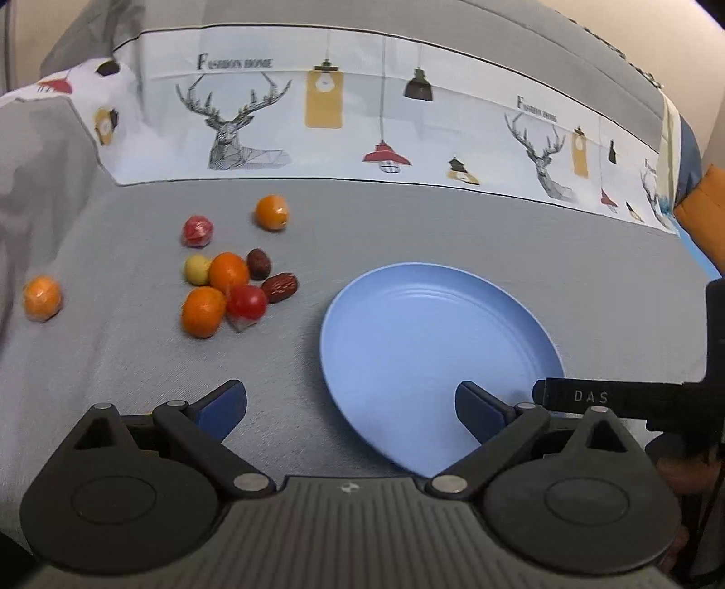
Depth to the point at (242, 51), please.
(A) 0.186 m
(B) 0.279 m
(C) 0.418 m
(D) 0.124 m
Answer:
C
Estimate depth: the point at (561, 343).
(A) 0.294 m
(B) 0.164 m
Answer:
A
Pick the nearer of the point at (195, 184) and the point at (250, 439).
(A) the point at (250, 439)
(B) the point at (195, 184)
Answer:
A
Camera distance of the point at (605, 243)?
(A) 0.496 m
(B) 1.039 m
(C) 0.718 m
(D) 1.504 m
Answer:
A
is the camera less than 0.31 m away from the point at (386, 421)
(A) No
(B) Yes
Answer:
B
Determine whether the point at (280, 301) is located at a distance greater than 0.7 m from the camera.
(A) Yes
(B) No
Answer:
B
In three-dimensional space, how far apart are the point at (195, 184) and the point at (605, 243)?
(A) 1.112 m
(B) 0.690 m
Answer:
B
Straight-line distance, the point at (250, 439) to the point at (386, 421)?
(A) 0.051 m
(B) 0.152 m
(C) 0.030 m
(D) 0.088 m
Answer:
D
